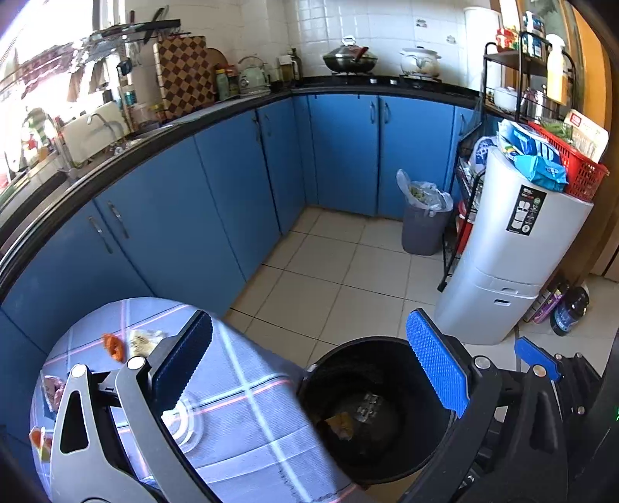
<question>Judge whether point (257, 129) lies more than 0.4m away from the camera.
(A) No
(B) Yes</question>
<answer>B</answer>
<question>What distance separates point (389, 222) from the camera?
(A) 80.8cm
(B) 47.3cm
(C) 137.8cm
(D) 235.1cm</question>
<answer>C</answer>
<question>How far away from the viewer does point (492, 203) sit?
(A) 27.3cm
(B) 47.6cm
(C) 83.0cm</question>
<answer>B</answer>
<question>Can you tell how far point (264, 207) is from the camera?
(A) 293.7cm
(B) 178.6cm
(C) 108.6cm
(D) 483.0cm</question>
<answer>C</answer>
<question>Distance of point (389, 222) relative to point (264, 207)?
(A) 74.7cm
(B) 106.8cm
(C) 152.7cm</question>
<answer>A</answer>
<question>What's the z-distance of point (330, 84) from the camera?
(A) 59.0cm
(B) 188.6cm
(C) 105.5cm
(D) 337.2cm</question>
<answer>C</answer>
